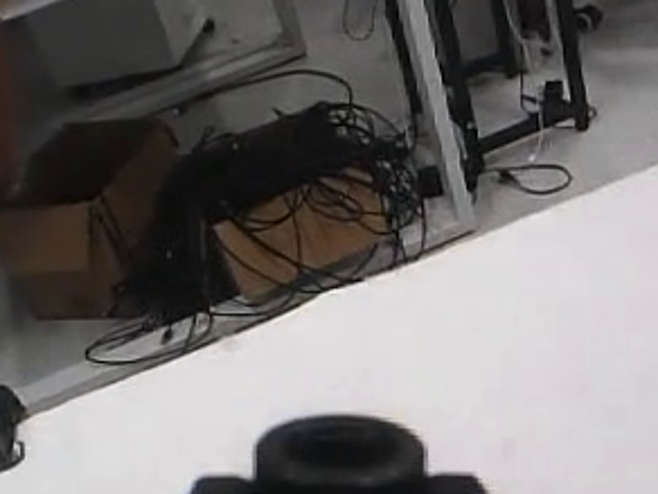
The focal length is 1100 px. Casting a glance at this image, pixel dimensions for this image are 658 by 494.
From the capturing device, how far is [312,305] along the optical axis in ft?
2.540

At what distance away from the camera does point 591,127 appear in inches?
90.33

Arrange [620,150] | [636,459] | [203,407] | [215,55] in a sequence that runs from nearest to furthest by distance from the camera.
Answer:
1. [636,459]
2. [203,407]
3. [620,150]
4. [215,55]

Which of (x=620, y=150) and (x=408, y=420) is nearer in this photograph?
(x=408, y=420)

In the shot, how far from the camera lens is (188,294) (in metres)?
2.086

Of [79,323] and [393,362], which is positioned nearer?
[393,362]

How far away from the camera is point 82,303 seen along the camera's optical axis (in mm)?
2205

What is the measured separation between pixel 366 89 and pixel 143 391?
205.7 cm

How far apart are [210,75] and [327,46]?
0.331 m

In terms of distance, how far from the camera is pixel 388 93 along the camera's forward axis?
2.673m

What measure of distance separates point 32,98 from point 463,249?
2644mm

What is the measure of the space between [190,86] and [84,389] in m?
1.192

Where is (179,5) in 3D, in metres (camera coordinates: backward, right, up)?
(-3.203, -0.432, 0.696)

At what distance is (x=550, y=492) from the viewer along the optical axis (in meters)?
0.574

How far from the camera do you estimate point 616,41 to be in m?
2.593

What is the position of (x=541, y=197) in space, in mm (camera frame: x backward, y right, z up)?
(-2131, 411, 96)

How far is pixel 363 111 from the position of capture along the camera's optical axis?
2427 millimetres

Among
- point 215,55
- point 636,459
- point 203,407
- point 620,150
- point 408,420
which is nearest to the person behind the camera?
point 636,459

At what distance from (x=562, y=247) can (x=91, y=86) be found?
261.2cm

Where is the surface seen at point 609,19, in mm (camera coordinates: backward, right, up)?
(-2710, 687, 558)

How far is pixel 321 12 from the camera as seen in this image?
3.247 meters

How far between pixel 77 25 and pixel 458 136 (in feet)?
4.584

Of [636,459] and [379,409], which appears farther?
[379,409]
